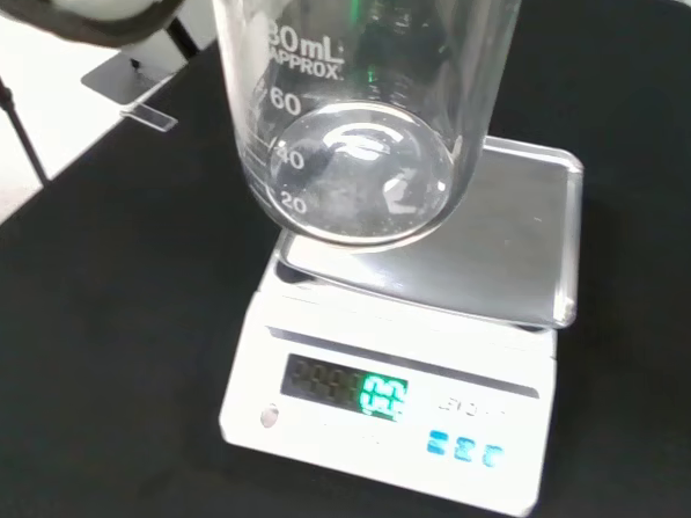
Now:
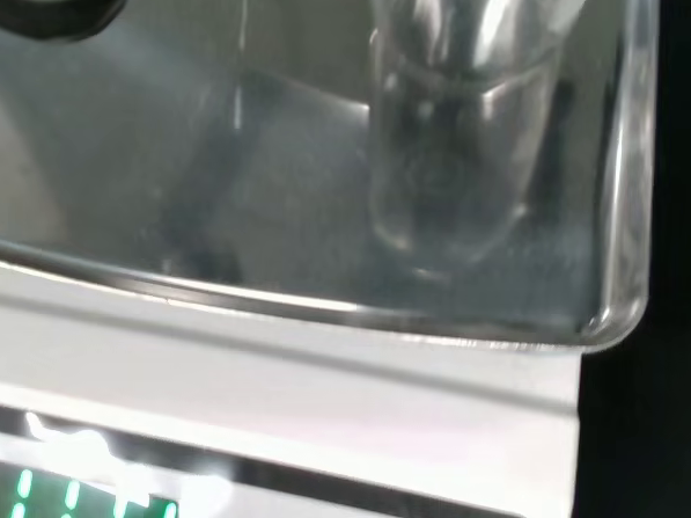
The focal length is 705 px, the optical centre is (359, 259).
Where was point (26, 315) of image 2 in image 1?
[340, 311]
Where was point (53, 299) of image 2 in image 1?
[350, 306]
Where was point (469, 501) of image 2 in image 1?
[516, 385]
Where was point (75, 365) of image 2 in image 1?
[361, 330]
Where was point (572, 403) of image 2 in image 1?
[554, 356]
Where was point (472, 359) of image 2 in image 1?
[515, 338]
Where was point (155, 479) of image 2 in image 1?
[396, 372]
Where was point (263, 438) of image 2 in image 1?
[436, 360]
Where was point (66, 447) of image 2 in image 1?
[361, 359]
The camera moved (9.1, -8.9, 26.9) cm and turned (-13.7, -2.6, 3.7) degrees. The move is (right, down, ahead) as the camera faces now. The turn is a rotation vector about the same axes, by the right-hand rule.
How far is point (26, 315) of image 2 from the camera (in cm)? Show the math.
Same point in image 1: (340, 311)
Lens distortion: small
With the camera's turn undone = (340, 311) rotated by (13.7, 2.6, -3.7) degrees = (370, 141)
Disparity in x = 370 − 26 = 344 px
Pixels from centre = 370 − 359 = 11 px
Depth = (focal length × move right − pixels from centre × move ahead) ÷ disparity = (705 × 9.1 − 11 × 26.9) ÷ 344 = (6415.5 − 295.9) ÷ 344 = 6119.6 ÷ 344 = 17.8 cm
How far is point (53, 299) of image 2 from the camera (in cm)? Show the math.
Same point in image 1: (350, 306)
Lens distortion: small
With the camera's turn undone = (350, 306) rotated by (13.7, 2.6, -3.7) degrees = (380, 136)
Disparity in x = 380 − 53 = 327 px
Pixels from centre = 380 − 359 = 21 px
Depth = (focal length × move right − pixels from centre × move ahead) ÷ disparity = (705 × 9.1 − 21 × 26.9) ÷ 327 = (6415.5 − 564.9) ÷ 327 = 5850.6 ÷ 327 = 17.9 cm
